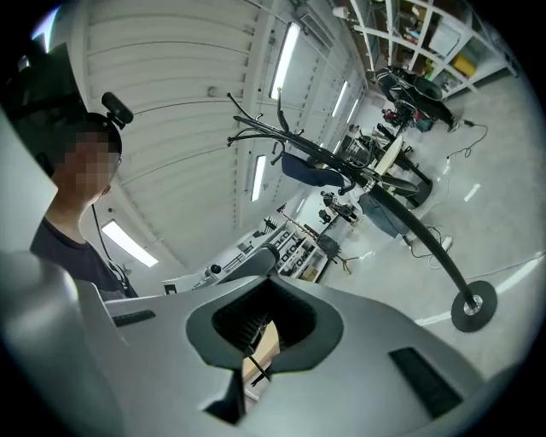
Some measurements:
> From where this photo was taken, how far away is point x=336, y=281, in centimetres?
Maybe 226.1 centimetres.
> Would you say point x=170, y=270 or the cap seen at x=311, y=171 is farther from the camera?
point x=170, y=270
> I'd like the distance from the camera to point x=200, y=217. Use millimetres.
2568 millimetres, roughly.
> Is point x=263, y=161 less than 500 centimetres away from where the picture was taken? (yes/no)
yes
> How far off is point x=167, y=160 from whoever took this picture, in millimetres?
1383 millimetres, roughly.
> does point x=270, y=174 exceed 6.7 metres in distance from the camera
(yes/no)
no
